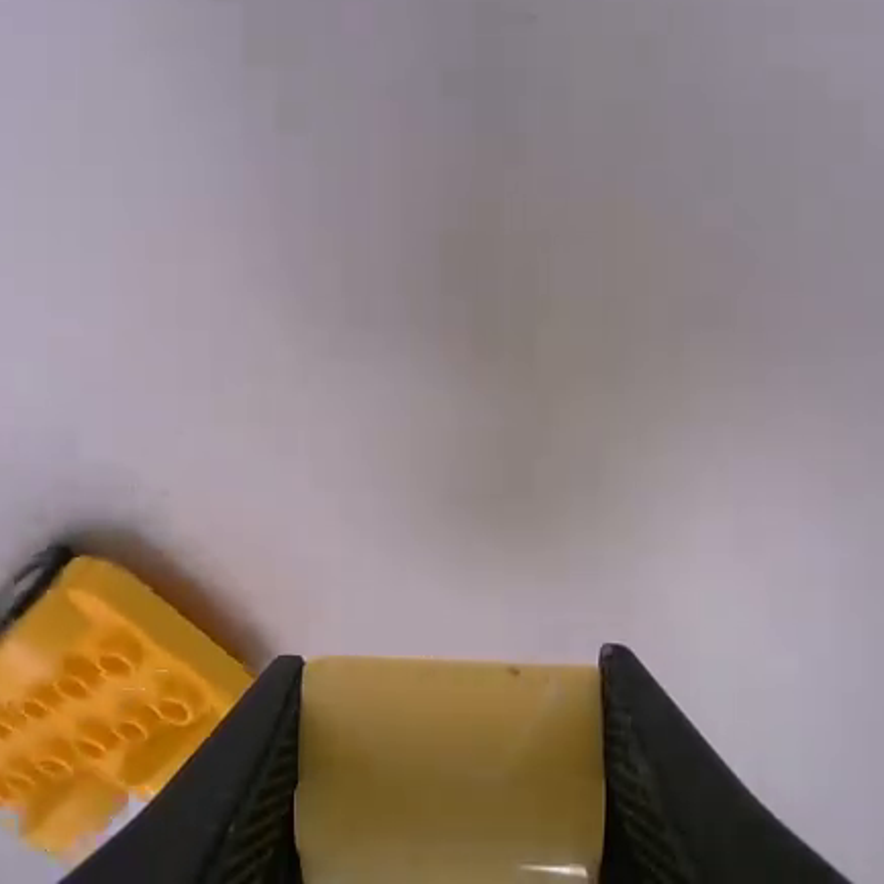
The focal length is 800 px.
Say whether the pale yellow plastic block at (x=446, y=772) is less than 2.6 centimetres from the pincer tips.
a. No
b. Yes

b.

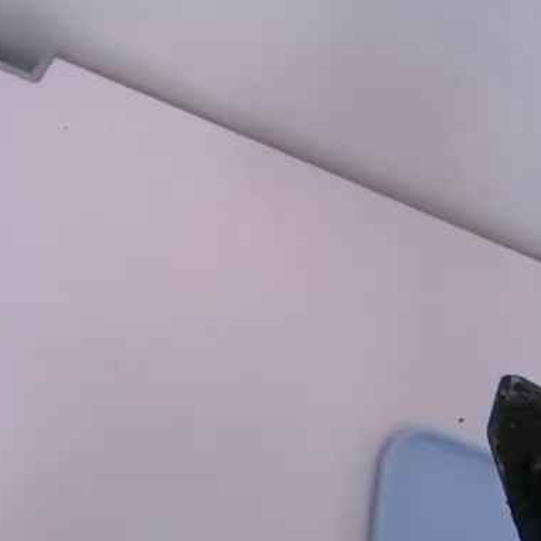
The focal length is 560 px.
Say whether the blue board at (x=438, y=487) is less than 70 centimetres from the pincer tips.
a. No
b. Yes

b.

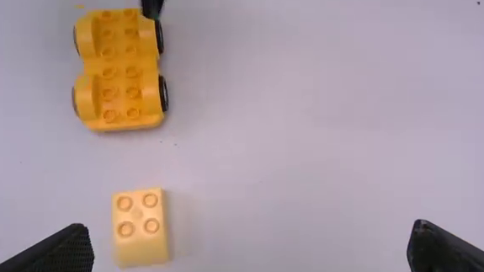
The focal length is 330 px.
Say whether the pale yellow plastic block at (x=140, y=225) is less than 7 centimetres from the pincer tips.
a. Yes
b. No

b.

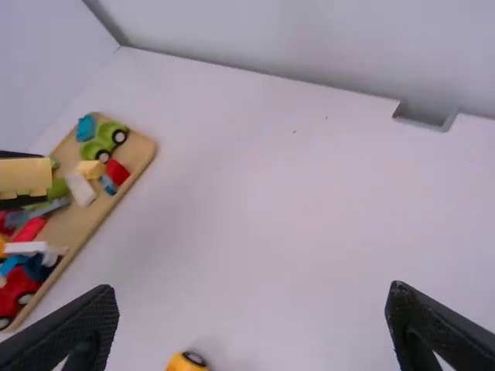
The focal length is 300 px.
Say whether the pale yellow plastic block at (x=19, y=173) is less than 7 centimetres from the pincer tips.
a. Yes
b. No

b.

